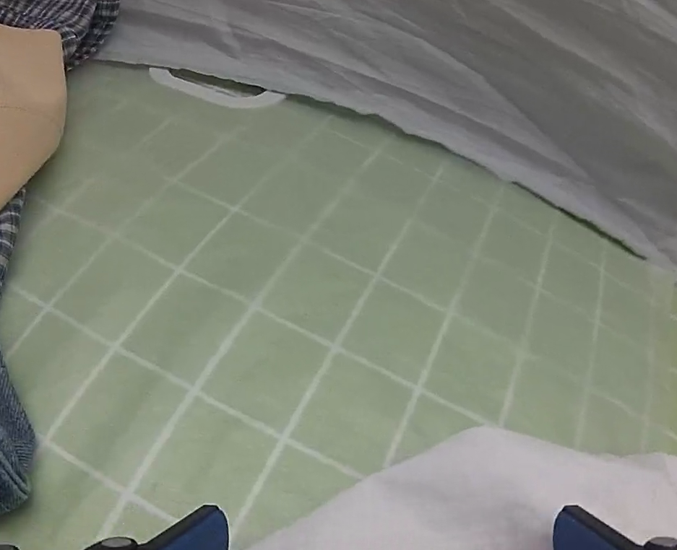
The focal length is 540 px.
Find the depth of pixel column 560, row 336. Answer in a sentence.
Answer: It's about 25.0 cm away.
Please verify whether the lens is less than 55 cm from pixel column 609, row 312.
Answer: Yes.
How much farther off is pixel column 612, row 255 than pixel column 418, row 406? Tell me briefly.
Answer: Something like 10.6 cm.
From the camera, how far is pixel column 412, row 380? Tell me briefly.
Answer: Estimated at 21.2 cm.
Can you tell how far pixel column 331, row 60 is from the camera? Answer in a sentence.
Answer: It's about 33.5 cm away.
